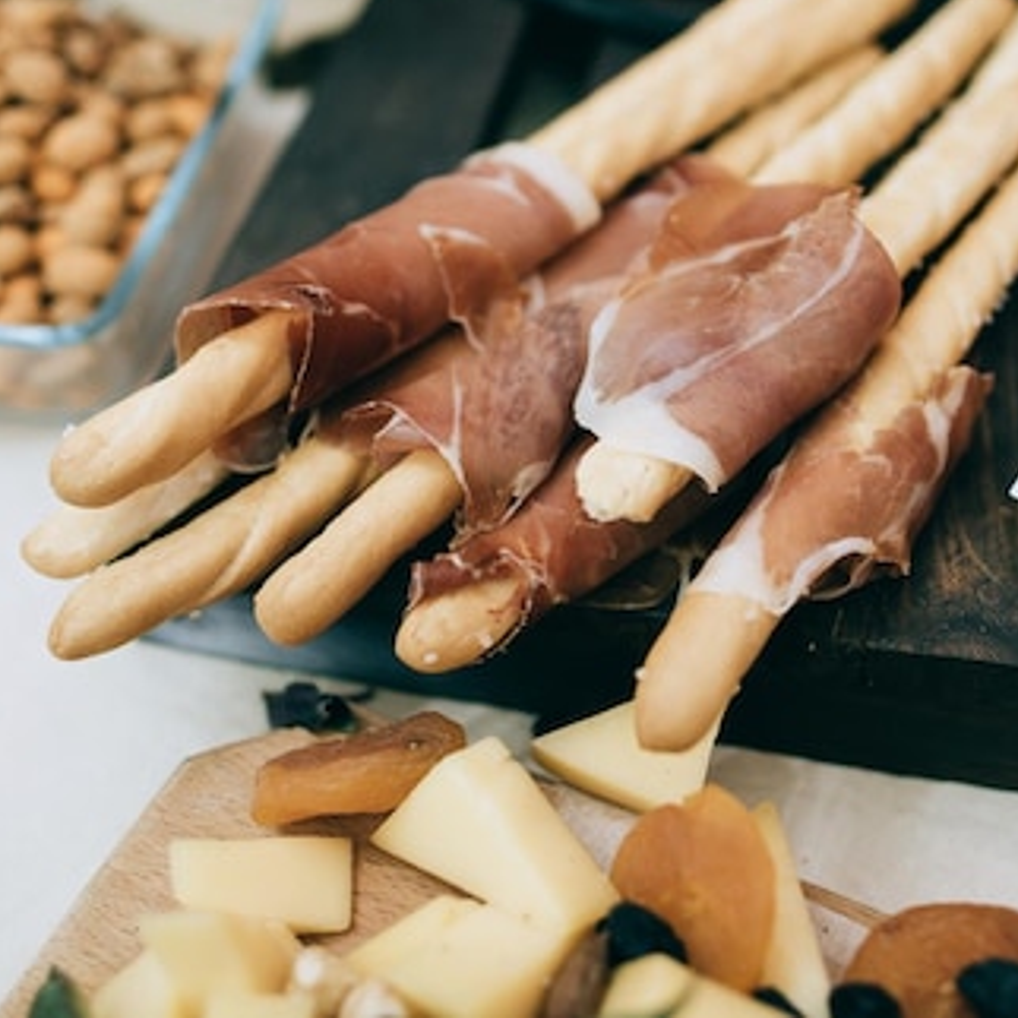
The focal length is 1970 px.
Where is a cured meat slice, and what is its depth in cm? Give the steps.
Position in the image: (396, 279)
Edges: (178, 358), (573, 175)
Apparent size = √((573 - 178)² + (358 - 175)²) = 435 px
Physical size ≈ 7.6 cm
Depth = focal length × physical size / apparent size = 1970 × 7.6 / 435 = 34.4 cm
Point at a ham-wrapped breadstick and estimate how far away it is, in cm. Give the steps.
Position in the image: (387, 437)
Edges: (58, 652), (880, 52)
Apparent size = √((880 - 58)² + (652 - 52)²) = 1018 px
Physical size ≈ 16.8 cm
Depth = focal length × physical size / apparent size = 1970 × 16.8 / 1018 = 32.5 cm
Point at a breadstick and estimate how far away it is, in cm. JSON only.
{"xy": [580, 137], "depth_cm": 37.7}
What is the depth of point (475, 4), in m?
0.459
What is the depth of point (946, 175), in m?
0.366
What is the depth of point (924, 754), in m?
0.344
